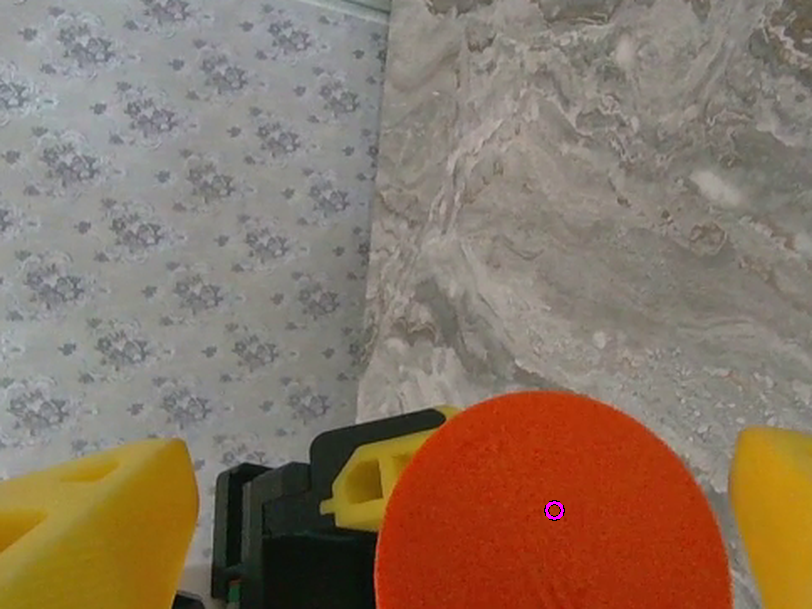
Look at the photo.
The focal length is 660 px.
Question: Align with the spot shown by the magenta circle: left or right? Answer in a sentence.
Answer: The answer is right.

